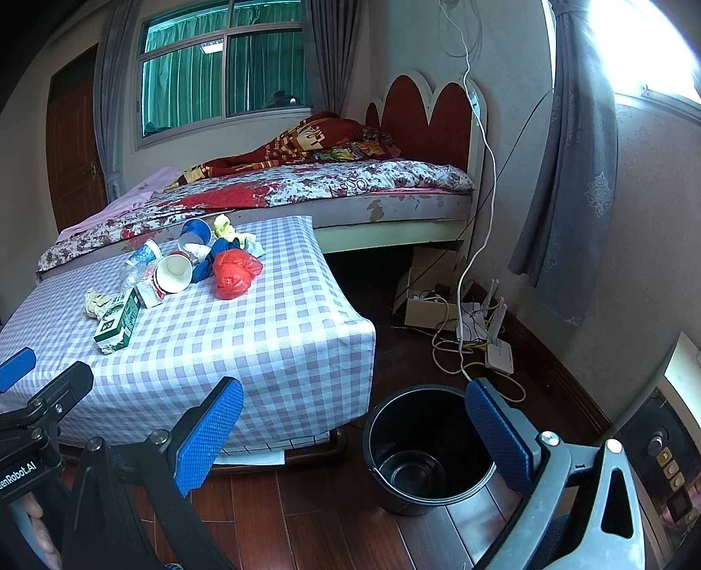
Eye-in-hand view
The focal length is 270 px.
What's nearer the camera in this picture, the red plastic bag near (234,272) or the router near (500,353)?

The red plastic bag.

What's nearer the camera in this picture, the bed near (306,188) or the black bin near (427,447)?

The black bin.

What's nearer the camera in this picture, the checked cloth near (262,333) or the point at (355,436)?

The checked cloth near (262,333).

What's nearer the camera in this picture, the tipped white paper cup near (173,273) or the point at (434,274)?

The tipped white paper cup near (173,273).

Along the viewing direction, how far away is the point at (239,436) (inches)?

About 15.3 in.

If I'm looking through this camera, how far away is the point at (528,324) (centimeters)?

About 85.6 cm.

